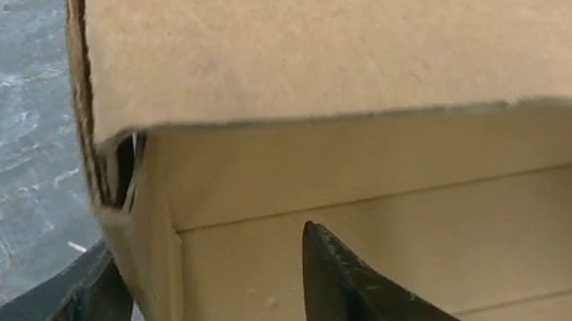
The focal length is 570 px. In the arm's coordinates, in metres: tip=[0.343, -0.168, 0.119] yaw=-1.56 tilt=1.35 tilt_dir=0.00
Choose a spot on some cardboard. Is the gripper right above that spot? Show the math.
Cardboard: at (416, 57)
Spot straight below the gripper: (218, 242)
Error right in the picture: about 0.026 m
Error up in the picture: about 0.000 m
Picture right, in the arm's axes = (cos(yaw), sin(yaw)) = (cos(-1.56), sin(-1.56)) = (0.011, -1.000)
Picture up, in the arm's axes = (-sin(yaw), cos(yaw)) = (1.000, 0.011)
Move = error right * picture right + error up * picture up = 0.026 * (0.011, -1.000) + 0.000 * (1.000, 0.011) = (0.000, -0.026) m
Target = tip + move = (0.343, -0.168) + (0.000, -0.026) = (0.343, -0.194) m
Distance to move = sqrt(0.000^2 + (-0.026)^2) = 0.026 m
Lined up (within 0.02 m)? 0.026 >= 0.02, so no
